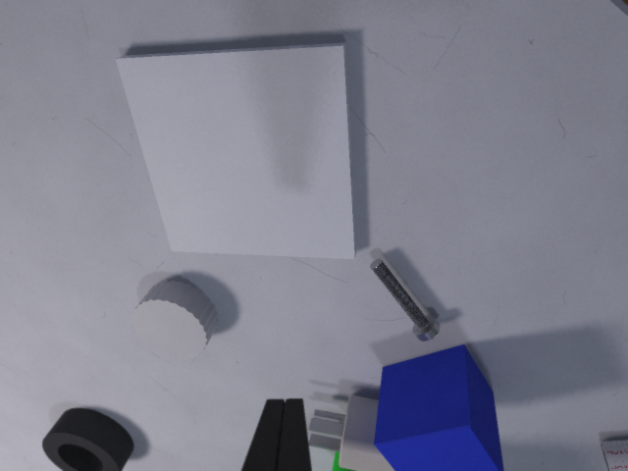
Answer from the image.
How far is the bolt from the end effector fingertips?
9.4cm.
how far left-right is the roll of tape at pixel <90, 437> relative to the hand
13.3cm to the left.
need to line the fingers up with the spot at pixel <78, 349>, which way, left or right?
Left.
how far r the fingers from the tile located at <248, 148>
10.1cm.
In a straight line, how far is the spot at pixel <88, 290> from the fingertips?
16.7cm.
